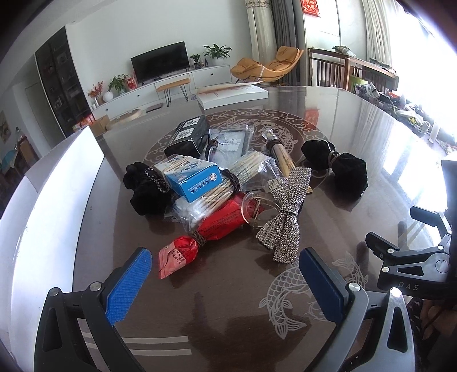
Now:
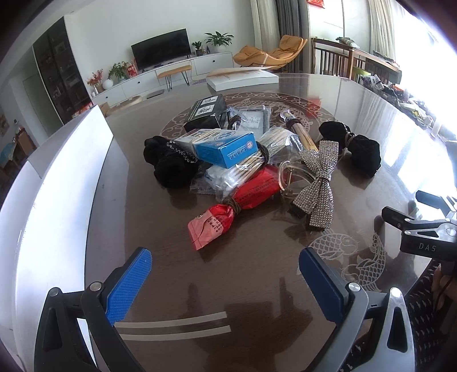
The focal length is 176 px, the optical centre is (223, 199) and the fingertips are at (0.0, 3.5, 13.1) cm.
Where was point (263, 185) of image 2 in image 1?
[228, 217]
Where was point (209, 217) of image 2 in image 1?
[172, 249]
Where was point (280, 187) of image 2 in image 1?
[244, 220]
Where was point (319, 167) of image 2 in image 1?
[285, 199]
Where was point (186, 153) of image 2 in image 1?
[160, 182]
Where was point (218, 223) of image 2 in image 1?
[180, 255]
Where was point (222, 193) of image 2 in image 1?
[188, 224]
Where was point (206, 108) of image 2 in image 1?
[186, 131]
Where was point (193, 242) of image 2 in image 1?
[159, 271]
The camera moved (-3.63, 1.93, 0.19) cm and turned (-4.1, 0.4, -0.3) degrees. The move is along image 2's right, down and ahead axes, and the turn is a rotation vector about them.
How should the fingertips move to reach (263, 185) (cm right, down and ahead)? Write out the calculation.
Same point in image 1: (228, 217)
Lens distortion: small
Corrected for the turn = (228, 217) rotated by (4.1, -0.4, 0.3) degrees = (227, 204)
Shift in x = 227 − 263 = -36 px
Pixels from centre = 227 − 223 = 4 px
Depth = (focal length × move right − pixels from centre × move ahead) ÷ shift = (176 × (-3.63) − 4 × 0.19) ÷ (-36) = (-638.88 − 0.76) ÷ (-36) = -639.64 ÷ (-36) = 17.8 cm
Right of the camera = (x − centre x) × depth ÷ focal length = (263 − 223) × 17.8 ÷ 176 = 4.0 cm
Down from the camera = (y − centre y) × depth ÷ focal length = (185 − 199) × 17.8 ÷ 176 = -1.4 cm
From the fingertips = (right, down, depth) − fingertips = (4.0, -1.4, 17.8) − (0.0, 3.5, 13.1) = (4.0, -4.9, 4.7) cm
Between the fingers? no
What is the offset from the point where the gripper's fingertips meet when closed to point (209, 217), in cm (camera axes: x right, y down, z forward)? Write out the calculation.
Same point in image 1: (172, 249)
Lens distortion: too large to triangulate
Estimated depth ≈ 15.7 cm
Right of the camera = (x − centre x) × depth ÷ focal length = (209 − 223) × 15.7 ÷ 176 = -1.2 cm
Down from the camera = (y − centre y) × depth ÷ focal length = (217 − 199) × 15.7 ÷ 176 = 1.6 cm
From the fingertips = (right, down, depth) − fingertips = (-1.2, 1.6, 15.7) − (0.0, 3.5, 13.1) = (-1.2, -1.9, 2.6) cm
Between the fingers? no
